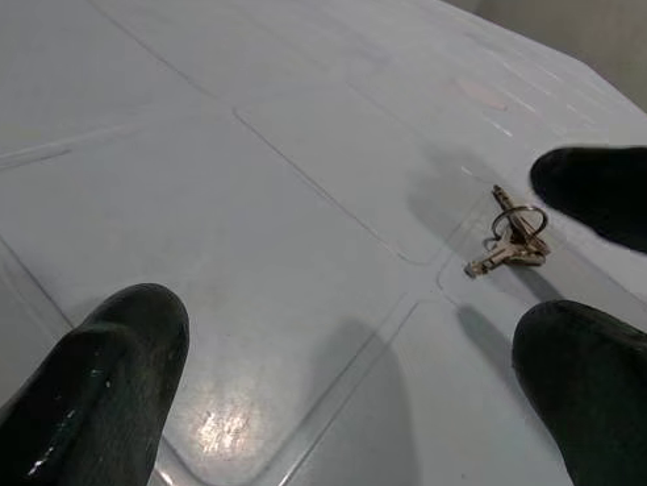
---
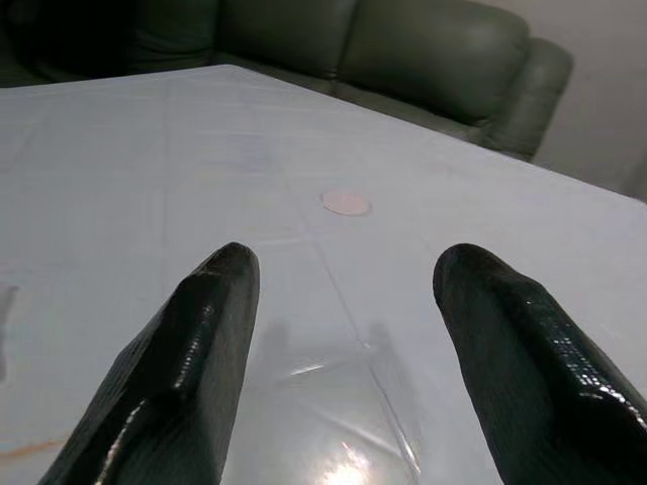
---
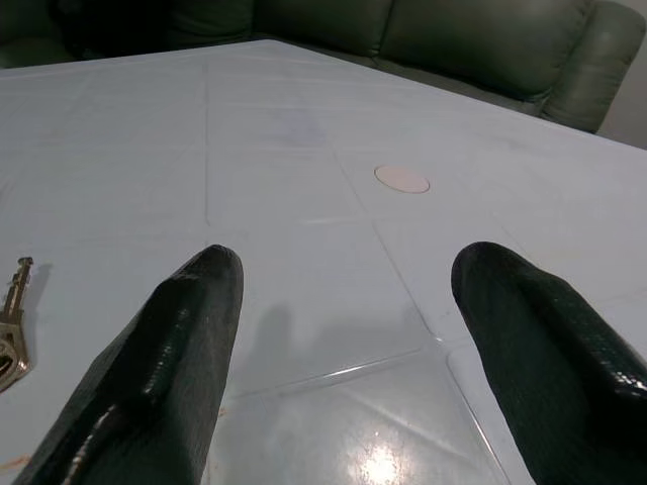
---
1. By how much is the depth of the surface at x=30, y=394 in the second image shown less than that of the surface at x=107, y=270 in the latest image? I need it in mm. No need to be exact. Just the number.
30
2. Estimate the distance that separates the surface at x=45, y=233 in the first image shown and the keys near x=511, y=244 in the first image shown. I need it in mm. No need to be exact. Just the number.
178
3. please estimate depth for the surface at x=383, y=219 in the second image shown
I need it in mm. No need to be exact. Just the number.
375
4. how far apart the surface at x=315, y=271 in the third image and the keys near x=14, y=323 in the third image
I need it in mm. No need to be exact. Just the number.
134
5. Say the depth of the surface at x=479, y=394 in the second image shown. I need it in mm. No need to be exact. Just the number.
78
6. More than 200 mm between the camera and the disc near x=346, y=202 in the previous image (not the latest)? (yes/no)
yes
